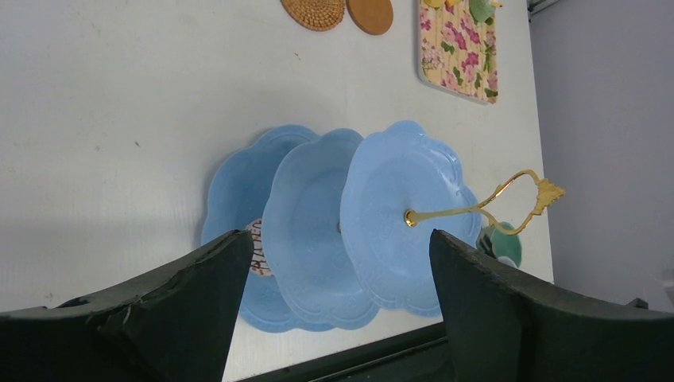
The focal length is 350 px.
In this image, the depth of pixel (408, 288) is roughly 26cm.
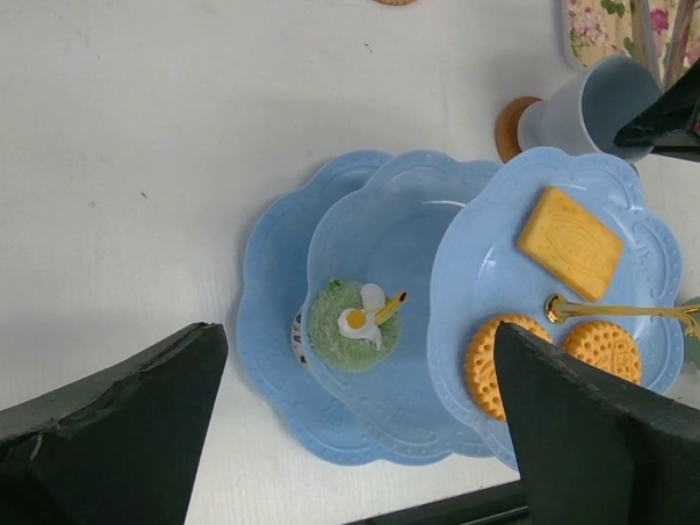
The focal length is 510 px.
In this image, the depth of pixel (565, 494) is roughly 10cm.
